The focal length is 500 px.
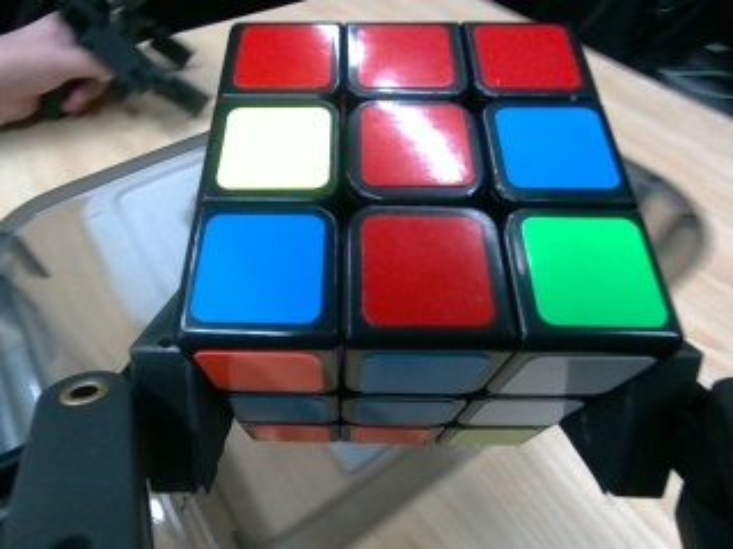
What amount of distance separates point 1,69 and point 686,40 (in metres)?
2.21

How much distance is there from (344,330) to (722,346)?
33.2 cm

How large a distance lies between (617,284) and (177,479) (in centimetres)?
6.8

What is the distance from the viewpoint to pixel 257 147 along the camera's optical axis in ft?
0.24

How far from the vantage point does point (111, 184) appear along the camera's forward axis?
36.7 centimetres

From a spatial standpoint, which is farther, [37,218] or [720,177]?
[720,177]

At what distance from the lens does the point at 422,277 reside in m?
0.07

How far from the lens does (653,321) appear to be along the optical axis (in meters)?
0.06

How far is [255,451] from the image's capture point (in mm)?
250

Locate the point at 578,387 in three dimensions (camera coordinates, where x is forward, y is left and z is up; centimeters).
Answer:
(7.5, -3.1, -1.7)

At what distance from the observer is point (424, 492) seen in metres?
0.24

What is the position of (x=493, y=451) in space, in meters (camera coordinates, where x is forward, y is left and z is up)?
(0.260, -0.065, -0.091)

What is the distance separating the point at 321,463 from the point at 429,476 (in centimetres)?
5.4

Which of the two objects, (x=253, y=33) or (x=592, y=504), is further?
(x=592, y=504)

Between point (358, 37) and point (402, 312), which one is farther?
point (358, 37)

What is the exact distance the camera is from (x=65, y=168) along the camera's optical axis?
39.5 cm

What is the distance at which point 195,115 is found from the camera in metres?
0.44

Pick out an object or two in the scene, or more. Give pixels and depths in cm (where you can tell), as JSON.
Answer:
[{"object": "scrambled colour cube", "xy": [427, 216], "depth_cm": 6.9}, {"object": "clear brownish plastic box", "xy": [72, 264]}]
